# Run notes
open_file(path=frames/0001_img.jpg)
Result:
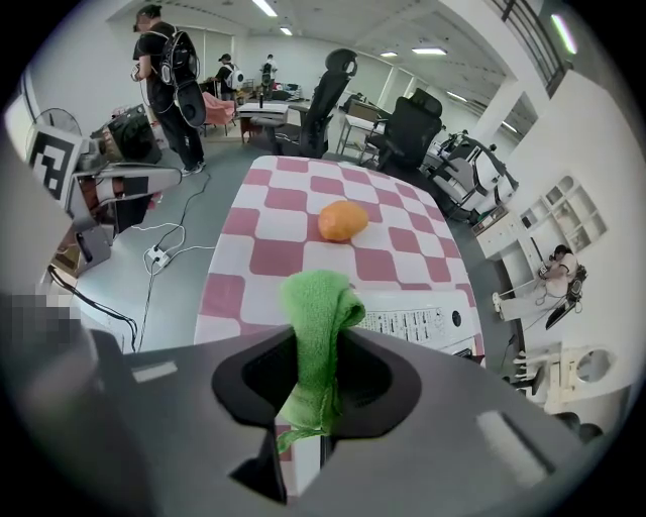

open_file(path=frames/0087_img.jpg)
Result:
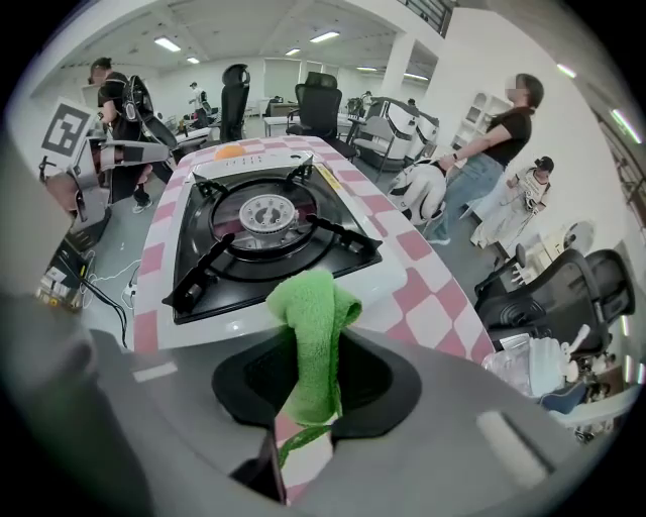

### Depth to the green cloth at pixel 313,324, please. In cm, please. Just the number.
8.2

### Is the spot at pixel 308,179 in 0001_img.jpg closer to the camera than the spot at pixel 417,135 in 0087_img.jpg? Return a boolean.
true

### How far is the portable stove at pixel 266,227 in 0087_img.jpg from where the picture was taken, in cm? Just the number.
16.3

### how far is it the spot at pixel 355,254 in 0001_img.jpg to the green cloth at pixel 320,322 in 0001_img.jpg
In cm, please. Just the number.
20.0

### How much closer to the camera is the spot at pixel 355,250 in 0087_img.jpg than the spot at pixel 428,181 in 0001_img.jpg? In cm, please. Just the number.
105.5

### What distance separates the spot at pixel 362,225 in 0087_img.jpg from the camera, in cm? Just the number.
18.7

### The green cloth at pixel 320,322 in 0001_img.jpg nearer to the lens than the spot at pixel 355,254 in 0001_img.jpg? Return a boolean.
true

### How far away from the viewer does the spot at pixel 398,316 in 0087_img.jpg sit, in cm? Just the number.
21.1

